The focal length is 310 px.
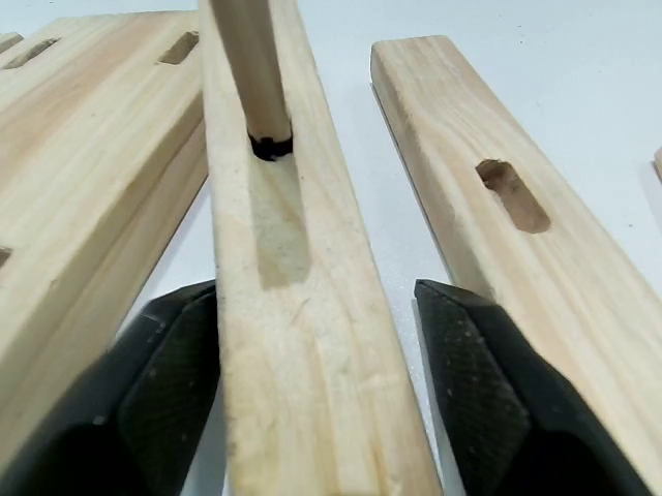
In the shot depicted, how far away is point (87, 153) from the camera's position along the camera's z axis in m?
0.108

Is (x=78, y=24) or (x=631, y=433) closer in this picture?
(x=631, y=433)

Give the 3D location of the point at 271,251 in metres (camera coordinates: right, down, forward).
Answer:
(-0.015, -0.004, 0.080)

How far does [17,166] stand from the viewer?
105 millimetres

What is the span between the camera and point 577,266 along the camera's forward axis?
0.291 ft

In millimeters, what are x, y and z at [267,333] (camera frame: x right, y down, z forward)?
(-14, 15, 71)

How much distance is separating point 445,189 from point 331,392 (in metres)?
0.075

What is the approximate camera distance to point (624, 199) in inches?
4.56

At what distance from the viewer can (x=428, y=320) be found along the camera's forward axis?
89 mm

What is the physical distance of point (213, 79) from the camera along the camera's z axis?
0.111m

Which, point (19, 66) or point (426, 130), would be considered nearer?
point (426, 130)

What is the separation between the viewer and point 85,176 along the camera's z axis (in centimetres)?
10.1

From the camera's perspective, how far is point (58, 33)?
0.174 m

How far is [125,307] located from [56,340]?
0.023 m

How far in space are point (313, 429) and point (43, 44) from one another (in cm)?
24.4

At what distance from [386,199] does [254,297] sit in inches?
2.78

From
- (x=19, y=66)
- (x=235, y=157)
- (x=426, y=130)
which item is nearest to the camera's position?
(x=235, y=157)

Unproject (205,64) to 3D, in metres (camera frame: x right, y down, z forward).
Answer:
(-0.046, -0.074, 0.116)

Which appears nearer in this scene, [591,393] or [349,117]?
[591,393]

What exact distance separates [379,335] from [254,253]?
0.037 metres

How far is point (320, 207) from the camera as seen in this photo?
0.282ft

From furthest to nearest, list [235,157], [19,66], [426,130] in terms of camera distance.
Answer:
[19,66]
[426,130]
[235,157]

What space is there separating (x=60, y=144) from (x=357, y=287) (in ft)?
0.391
